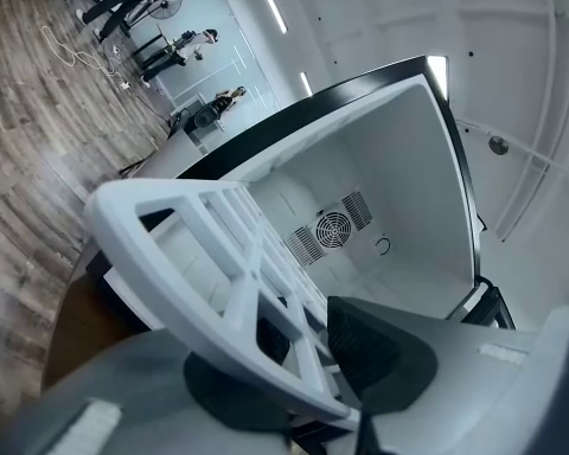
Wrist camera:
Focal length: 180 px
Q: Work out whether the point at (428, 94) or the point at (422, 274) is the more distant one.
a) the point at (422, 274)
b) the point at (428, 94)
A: a
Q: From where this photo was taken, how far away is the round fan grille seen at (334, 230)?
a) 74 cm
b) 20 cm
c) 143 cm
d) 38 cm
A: d
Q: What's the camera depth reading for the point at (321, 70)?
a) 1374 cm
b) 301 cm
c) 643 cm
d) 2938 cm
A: b
